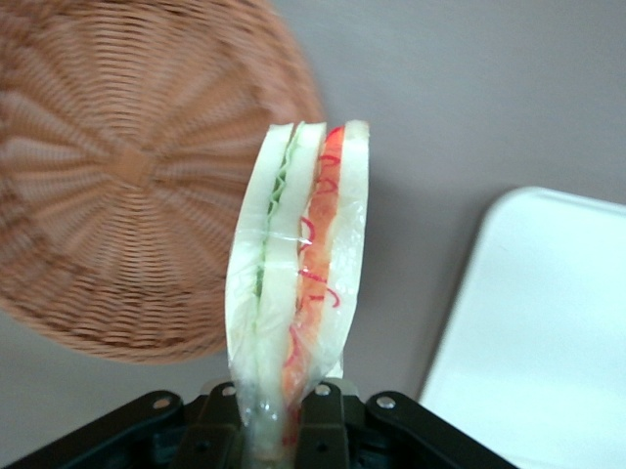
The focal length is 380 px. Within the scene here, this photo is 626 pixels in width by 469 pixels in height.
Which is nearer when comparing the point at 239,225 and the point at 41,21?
the point at 239,225

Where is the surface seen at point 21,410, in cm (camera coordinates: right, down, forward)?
(-29.7, 17.3, 38.2)

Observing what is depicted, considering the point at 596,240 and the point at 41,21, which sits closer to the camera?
the point at 41,21

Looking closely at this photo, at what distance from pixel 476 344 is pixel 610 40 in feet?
0.79

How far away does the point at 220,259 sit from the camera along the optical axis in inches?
12.01

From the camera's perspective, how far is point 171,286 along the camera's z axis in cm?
31.5

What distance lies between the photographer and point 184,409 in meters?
0.11

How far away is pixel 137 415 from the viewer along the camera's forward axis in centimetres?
10.3

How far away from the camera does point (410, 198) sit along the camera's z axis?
11.53 inches

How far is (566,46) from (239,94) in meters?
0.23

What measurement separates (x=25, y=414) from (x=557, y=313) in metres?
0.51

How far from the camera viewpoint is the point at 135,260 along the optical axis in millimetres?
311

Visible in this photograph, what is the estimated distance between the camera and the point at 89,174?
293 millimetres

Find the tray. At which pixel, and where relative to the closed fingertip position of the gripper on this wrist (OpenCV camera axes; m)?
(548, 322), offset (0.206, 0.017, 0.150)

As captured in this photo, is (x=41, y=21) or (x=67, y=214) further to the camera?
(x=67, y=214)

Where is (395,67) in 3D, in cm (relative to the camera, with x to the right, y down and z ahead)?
(5.6, -12.1, 26.6)

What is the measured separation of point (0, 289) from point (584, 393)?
0.49 metres

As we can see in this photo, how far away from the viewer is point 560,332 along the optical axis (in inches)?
12.42
